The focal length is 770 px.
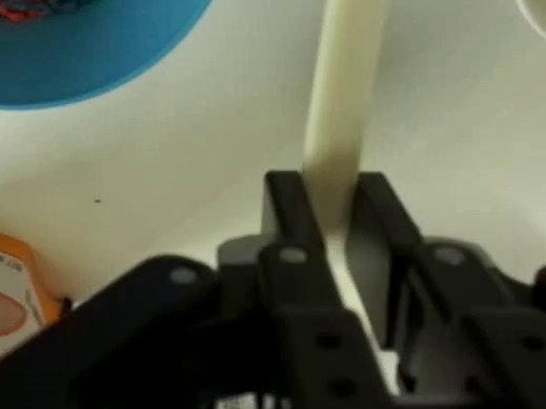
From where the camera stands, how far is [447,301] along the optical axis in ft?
0.392

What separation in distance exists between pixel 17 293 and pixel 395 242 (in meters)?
0.286

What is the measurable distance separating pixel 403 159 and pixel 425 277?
0.283 meters

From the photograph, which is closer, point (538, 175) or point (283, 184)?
point (283, 184)

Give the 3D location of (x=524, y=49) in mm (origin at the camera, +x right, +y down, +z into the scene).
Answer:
(117, -74, 376)

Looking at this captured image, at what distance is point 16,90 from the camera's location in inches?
11.66

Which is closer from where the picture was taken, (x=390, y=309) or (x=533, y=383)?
(x=533, y=383)

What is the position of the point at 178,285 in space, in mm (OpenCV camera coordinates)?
(-14, 12, 117)

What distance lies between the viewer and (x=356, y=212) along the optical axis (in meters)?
0.167

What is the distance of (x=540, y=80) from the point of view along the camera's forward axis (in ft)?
1.267

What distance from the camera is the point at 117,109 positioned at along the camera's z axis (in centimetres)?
37.2

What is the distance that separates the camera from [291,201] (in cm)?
15.3

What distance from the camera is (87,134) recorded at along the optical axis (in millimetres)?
379

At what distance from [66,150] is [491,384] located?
0.316m

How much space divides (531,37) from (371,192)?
248mm

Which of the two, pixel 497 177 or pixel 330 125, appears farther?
pixel 497 177

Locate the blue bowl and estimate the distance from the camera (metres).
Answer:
[177, 25], 0.285 metres

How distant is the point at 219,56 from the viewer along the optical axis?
1.186 ft
